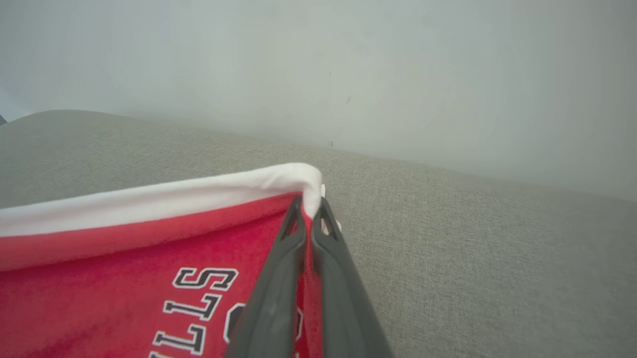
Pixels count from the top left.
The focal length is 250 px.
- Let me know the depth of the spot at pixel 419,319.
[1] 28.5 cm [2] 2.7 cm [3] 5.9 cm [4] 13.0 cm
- 4
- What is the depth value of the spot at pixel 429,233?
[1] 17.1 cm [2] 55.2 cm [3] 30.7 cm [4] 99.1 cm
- 1
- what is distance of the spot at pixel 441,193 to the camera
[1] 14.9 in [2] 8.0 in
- 2
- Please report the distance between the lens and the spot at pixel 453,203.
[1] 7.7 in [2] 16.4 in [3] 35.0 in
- 1
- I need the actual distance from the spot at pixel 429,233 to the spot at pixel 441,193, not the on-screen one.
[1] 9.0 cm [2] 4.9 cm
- 2
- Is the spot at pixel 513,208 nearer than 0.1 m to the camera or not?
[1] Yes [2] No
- 2
